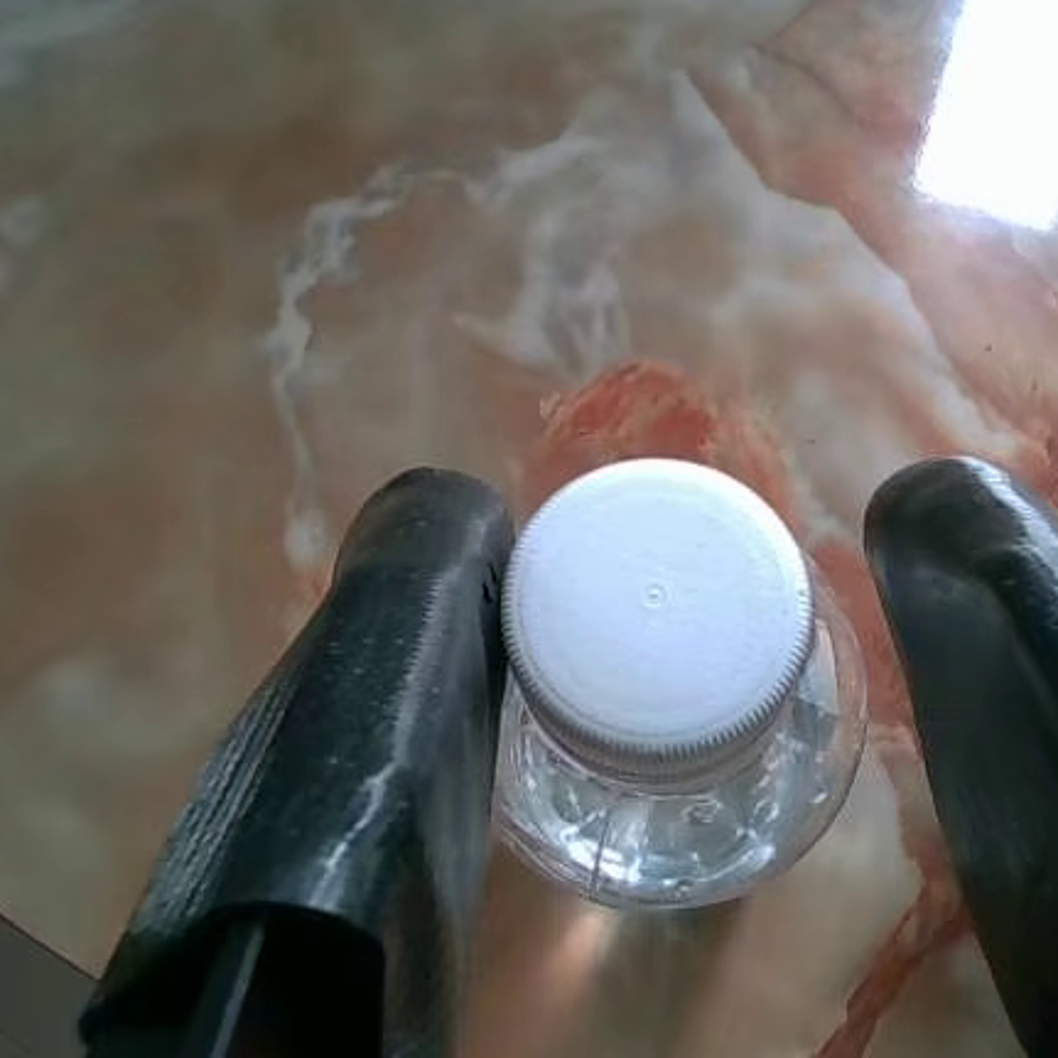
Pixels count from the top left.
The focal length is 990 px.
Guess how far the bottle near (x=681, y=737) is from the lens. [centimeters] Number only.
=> 8.4
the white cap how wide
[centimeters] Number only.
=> 2.7
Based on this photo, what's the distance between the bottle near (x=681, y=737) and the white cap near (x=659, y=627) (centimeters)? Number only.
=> 1.0
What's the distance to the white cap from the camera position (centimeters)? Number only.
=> 8.8
